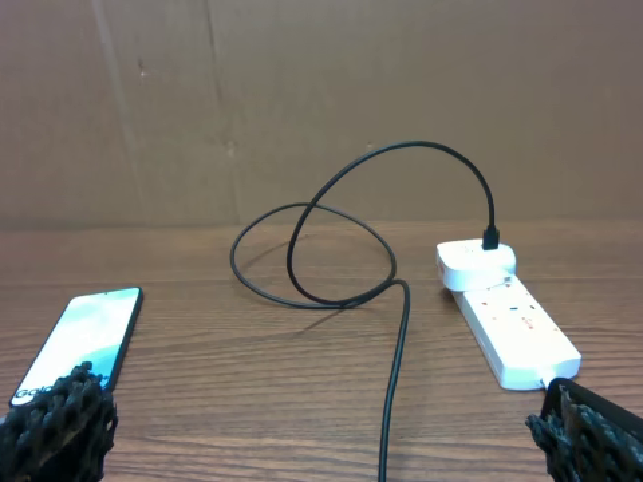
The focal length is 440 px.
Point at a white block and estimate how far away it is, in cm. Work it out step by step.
Position in the image: (474, 263)
Opposite edges: (440, 268), (516, 259)
Size in pixels = √((516 - 440)² + (268 - 259)²) = 77 px
Real size ≈ 7.1 cm
Distance = focal length × real size / size in pixels = 440 × 7.1 / 77 = 40.6 cm
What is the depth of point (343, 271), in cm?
50.8
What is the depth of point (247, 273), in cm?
51.3
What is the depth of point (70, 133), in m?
0.61
